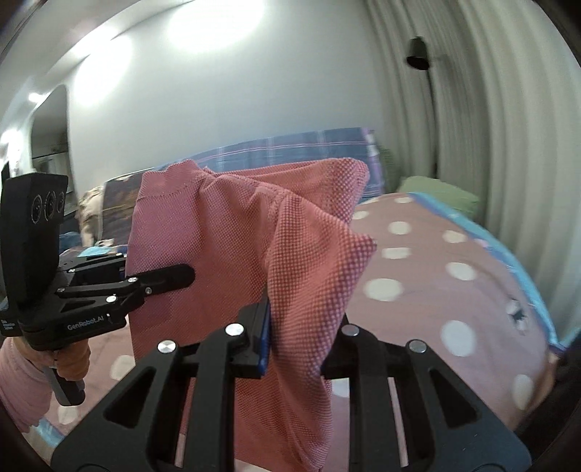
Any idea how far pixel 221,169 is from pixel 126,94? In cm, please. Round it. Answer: 117
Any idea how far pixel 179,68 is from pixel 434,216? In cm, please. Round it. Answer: 181
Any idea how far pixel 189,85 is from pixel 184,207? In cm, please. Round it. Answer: 159
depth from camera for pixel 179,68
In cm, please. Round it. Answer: 116
